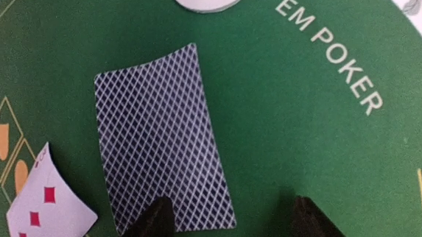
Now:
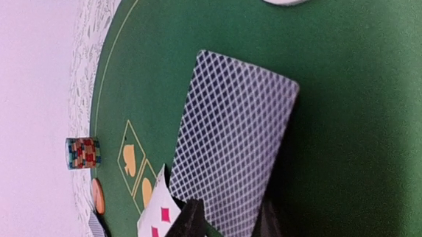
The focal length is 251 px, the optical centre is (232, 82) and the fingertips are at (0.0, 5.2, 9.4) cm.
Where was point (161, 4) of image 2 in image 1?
out of view
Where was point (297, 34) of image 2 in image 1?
[202, 33]
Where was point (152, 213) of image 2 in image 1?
[29, 198]
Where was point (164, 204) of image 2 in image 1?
[49, 184]
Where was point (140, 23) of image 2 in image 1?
out of view
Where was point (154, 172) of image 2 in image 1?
[32, 152]
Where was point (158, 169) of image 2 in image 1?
[39, 148]
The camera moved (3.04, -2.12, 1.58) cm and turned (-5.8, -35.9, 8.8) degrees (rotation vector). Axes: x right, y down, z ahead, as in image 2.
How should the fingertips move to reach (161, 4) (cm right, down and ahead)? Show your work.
In image 1: out of view, so can't triangulate
Estimated depth ≈ 17.3 cm
Right of the camera ≈ -5.2 cm
Down from the camera ≈ -5.7 cm
Offset = (right, down, depth) - fingertips = (-5.2, -5.7, 17.3) - (0.0, 5.2, 9.4) = (-5.2, -10.9, 7.9) cm
Is that point where the fingertips would close? no
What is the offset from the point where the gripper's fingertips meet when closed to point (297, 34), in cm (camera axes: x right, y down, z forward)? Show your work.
In image 1: (202, 33)
Lens distortion: small
Without the rotation = (202, 33) rotated by (5.8, 35.9, -8.8) degrees = (361, -10)
Shift in x = 361 - 297 = 64 px
Pixels from centre = 361 - 232 = 129 px
Depth = (focal length × move right - pixels from centre × move ahead) / shift = (251 × 3.04 - 129 × 1.58) / 64 = (763.04 - 203.82) / 64 = 559.22 / 64 = 8.7 cm
Right of the camera = (x - centre x) × depth / focal length = (297 - 232) × 8.7 / 251 = 2.3 cm
Down from the camera = (y - centre y) × depth / focal length = (34 - 82) × 8.7 / 251 = -1.7 cm
Offset = (right, down, depth) - fingertips = (2.3, -1.7, 8.7) - (0.0, 5.2, 9.4) = (2.3, -6.9, -0.7) cm
Is that point where the fingertips would close? no
